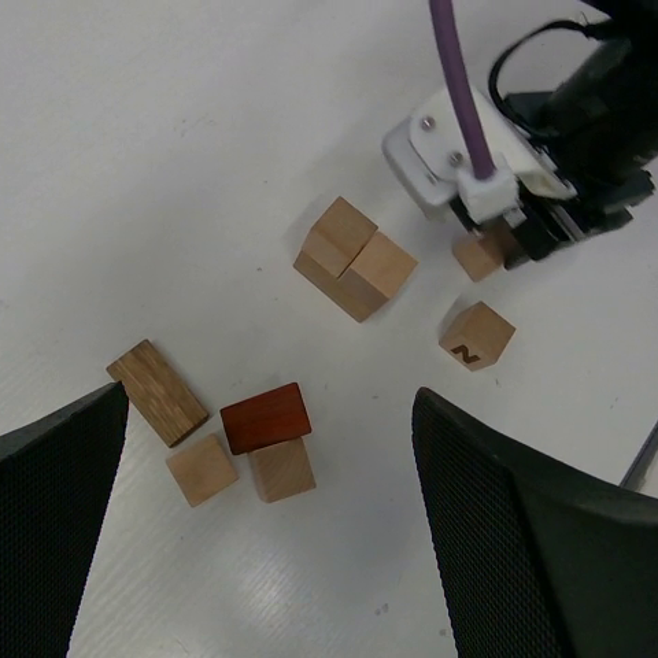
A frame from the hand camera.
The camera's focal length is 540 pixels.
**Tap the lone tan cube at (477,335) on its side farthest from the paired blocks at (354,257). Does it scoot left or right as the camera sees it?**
left

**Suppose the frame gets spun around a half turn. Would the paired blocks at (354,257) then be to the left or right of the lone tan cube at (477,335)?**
right

